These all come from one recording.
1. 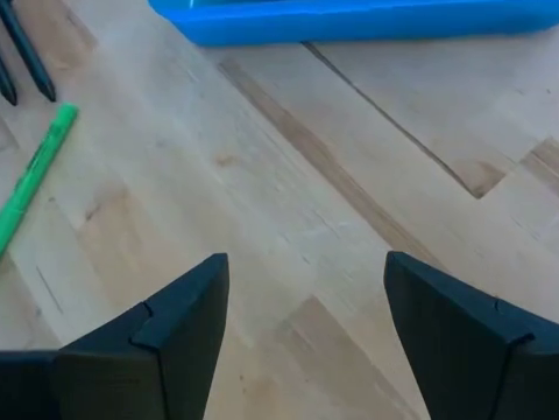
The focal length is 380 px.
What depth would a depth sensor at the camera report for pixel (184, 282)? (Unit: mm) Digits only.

84

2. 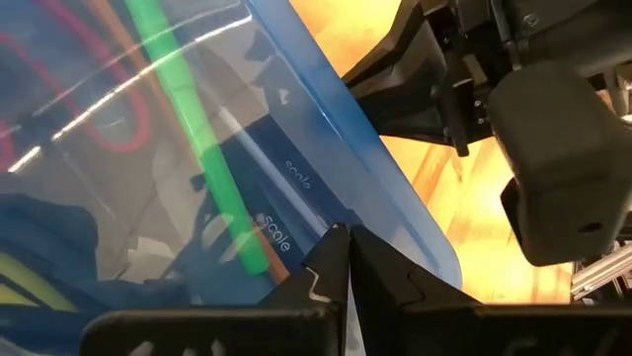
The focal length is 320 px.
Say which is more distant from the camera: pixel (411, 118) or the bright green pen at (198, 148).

pixel (411, 118)

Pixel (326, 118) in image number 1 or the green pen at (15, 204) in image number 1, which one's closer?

pixel (326, 118) in image number 1

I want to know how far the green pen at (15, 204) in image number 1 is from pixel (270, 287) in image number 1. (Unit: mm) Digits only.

172

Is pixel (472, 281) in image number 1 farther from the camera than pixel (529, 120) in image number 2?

Yes.

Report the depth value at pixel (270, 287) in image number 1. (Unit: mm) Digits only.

193

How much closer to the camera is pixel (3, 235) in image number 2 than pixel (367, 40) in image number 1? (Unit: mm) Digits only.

110

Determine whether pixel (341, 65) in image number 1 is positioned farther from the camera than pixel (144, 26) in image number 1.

No.

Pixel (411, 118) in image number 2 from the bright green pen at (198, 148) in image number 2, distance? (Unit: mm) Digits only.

104

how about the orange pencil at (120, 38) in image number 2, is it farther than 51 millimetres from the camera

Yes.

